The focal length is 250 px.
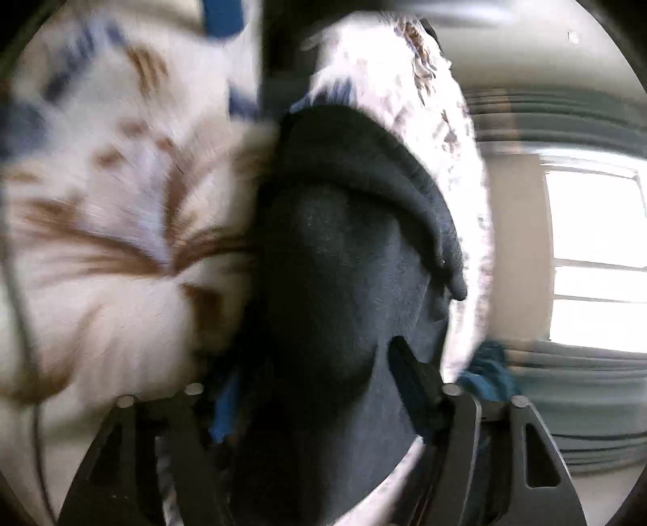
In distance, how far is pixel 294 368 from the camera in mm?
91

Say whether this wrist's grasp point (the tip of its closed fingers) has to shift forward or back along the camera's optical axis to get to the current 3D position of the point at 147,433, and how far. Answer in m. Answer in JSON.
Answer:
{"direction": "back", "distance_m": 0.080}

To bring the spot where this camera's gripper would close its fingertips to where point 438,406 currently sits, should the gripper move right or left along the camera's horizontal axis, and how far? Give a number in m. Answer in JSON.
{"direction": "right", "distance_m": 0.036}

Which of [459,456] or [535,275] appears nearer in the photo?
[459,456]

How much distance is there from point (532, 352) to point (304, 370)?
162.2 centimetres

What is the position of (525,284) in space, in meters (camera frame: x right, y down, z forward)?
(1.234, 0.072, 1.169)

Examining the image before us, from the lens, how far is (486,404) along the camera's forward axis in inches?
2.48

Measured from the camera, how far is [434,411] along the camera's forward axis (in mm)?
64

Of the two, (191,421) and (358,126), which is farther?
(358,126)

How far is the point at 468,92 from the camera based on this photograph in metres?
1.366

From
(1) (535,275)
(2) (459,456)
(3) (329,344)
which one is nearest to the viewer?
(2) (459,456)

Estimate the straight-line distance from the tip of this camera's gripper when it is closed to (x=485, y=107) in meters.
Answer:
2.124

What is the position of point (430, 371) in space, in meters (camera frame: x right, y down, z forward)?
(0.041, 0.038, 0.084)

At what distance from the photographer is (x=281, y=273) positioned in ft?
0.304

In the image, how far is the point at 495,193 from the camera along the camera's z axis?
134.4 centimetres

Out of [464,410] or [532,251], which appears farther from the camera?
[532,251]

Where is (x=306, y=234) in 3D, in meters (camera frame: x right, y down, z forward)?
(-0.006, -0.014, 0.089)

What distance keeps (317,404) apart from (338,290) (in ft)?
0.153

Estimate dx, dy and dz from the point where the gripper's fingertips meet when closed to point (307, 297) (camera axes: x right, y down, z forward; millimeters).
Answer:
(-7, -28, -40)

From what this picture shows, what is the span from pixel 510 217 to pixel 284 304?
1.737 meters

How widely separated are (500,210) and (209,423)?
1796mm

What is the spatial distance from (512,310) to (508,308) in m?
0.032

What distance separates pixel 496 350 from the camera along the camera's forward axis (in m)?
0.794

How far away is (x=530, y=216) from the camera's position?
117.3 centimetres

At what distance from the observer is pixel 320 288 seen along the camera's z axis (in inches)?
3.52

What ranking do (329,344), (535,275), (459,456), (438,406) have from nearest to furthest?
(459,456) < (438,406) < (329,344) < (535,275)

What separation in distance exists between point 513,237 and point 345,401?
168.7 cm
